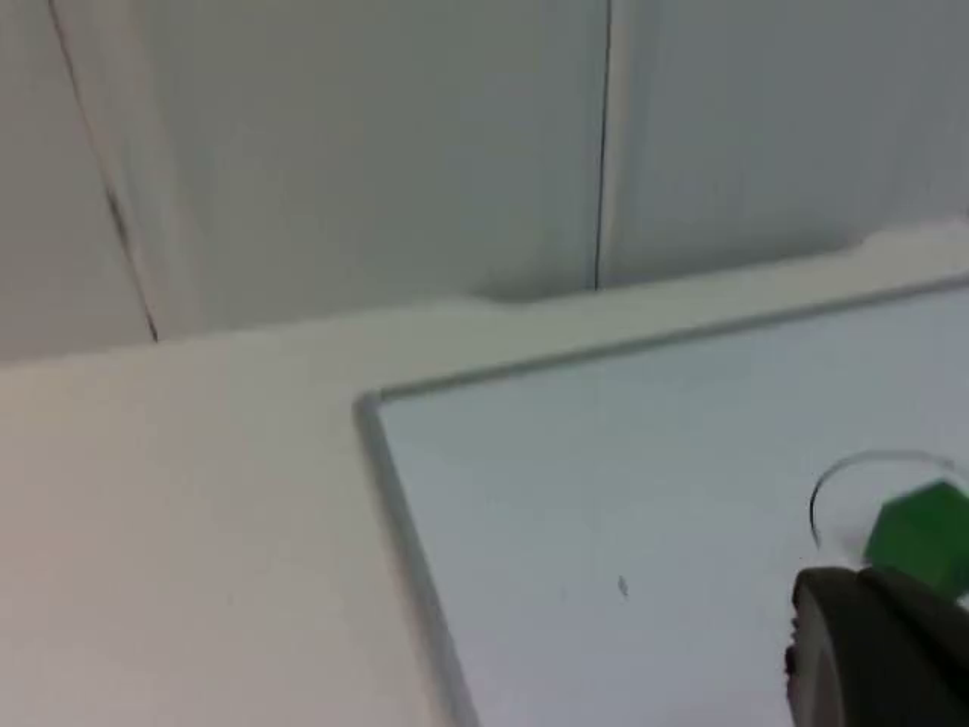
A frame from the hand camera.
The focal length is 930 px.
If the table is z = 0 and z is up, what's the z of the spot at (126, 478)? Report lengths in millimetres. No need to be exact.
0 mm
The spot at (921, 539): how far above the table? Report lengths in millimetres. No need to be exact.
47 mm
